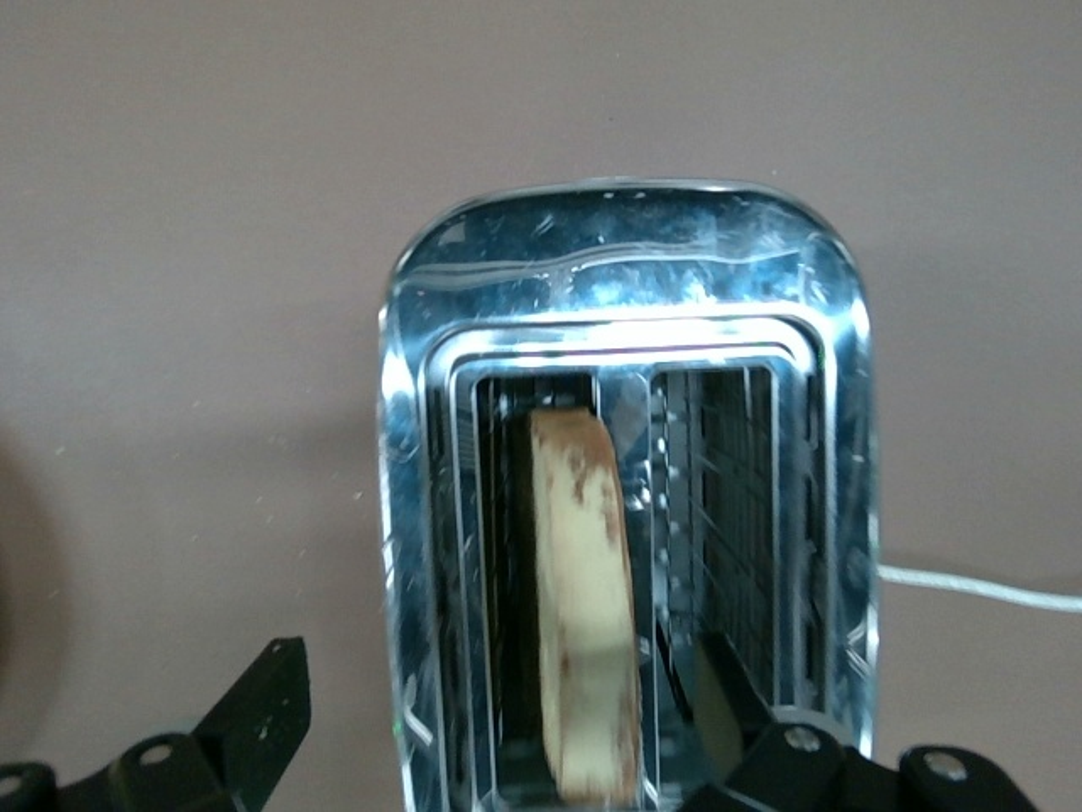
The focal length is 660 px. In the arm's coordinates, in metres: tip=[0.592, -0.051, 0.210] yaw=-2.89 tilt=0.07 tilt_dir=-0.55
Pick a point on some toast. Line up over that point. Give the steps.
Toast: at (587, 611)
Going straight down, the gripper lands at: (517, 582)
Gap right in the image: about 0.021 m
Gap up in the image: about 0.013 m (measured parallel to the ground, though from here the point appears below the landing spot)
Image right, in the arm's axes = (cos(yaw), sin(yaw)) = (cos(-2.89), sin(-2.89)) = (-0.969, -0.249)
Image up, in the arm's axes = (-sin(yaw), cos(yaw)) = (0.249, -0.969)
Move = gap right * image right + gap up * image up = 0.021 * (-0.969, -0.249) + 0.013 * (0.249, -0.969) = (-0.017, -0.018) m
Goal = tip + move = (0.592, -0.051) + (-0.017, -0.018) = (0.575, -0.069) m
Length of the move = sqrt((-0.017)^2 + (-0.018)^2) = 0.025 m
Lined up before the move (within 0.02 m)? 0.025 >= 0.02, so no
